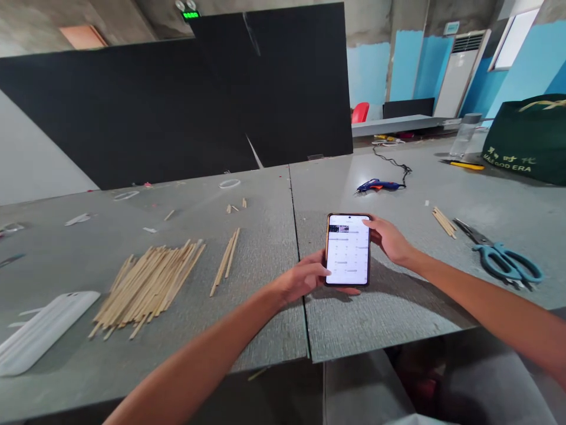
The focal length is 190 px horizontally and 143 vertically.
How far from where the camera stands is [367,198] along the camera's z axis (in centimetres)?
56.5

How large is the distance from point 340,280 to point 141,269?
0.472 m

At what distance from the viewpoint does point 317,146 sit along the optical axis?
2.924ft

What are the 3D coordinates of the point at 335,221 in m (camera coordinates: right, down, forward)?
(0.093, 0.021, 0.326)

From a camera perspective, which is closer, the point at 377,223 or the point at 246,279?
the point at 377,223

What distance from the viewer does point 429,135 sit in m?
0.954

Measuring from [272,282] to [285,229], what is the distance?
0.237 meters

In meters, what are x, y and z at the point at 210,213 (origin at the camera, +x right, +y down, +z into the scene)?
(-0.228, 0.003, 0.717)

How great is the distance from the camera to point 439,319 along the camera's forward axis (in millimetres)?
250

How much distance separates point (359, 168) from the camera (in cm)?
75.2

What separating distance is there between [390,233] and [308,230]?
0.855 ft

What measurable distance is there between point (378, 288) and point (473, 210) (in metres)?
0.393

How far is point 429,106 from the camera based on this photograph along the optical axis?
344.4cm

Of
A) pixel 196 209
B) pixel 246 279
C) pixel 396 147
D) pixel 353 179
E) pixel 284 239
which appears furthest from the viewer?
pixel 396 147

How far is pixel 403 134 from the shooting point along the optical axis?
3.225 ft

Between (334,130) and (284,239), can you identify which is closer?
(284,239)

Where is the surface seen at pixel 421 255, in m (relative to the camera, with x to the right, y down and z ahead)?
(0.212, 0.089, 0.258)

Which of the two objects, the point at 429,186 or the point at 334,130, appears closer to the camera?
the point at 429,186

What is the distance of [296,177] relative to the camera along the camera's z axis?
0.806 meters

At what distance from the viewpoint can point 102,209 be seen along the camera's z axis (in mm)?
939

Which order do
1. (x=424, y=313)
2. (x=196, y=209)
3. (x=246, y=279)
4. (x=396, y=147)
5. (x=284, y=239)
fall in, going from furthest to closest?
(x=396, y=147) > (x=196, y=209) > (x=284, y=239) > (x=246, y=279) > (x=424, y=313)

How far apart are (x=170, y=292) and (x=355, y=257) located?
1.283ft

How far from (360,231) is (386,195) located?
329mm
